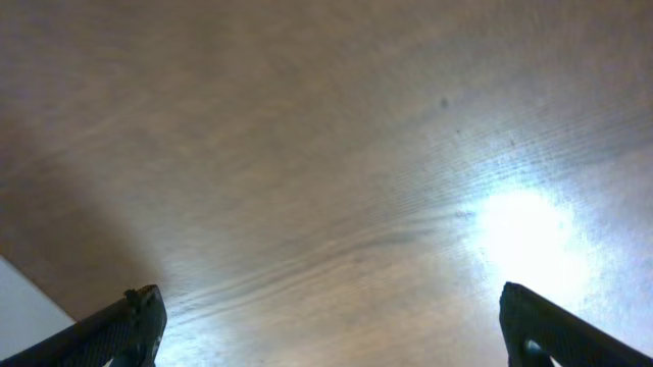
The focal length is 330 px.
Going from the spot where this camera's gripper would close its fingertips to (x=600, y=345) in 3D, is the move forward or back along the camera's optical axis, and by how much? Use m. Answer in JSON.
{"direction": "back", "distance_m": 0.032}

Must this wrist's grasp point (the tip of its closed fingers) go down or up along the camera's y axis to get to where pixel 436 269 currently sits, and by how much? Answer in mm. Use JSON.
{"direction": "down", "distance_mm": 37}

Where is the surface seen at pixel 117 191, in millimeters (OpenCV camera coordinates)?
(-156, 7, 249)

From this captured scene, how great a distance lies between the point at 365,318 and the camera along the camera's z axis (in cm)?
29.0

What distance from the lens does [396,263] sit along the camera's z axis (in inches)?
10.59

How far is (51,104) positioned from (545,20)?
33.0 cm

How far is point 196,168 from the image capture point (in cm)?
24.2

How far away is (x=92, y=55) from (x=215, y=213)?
13.3 cm

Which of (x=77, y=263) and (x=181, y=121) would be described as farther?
(x=77, y=263)

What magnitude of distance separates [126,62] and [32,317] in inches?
9.11

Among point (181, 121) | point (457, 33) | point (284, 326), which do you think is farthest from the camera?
point (284, 326)

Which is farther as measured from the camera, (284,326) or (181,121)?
(284,326)

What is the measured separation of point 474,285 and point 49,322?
367 millimetres

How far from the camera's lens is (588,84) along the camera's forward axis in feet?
0.71

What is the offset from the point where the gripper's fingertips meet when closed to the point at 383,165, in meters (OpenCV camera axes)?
(0.043, -0.047, 0.144)

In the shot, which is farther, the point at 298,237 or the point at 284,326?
the point at 284,326

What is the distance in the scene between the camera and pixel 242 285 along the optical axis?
0.915ft

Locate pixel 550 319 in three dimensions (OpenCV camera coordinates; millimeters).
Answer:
(51, 31, 74)

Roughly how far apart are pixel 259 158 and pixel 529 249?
223 millimetres

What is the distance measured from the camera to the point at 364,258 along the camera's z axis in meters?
0.27

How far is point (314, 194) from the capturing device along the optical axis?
0.25 metres

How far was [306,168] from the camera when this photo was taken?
9.47 inches

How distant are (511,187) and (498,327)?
137 millimetres

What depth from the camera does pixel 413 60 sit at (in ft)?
0.70

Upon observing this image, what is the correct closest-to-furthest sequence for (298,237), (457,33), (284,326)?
1. (457,33)
2. (298,237)
3. (284,326)

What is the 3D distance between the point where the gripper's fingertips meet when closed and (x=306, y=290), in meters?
0.19

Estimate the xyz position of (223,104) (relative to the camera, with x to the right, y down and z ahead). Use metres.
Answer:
(-0.068, -0.053, 0.225)
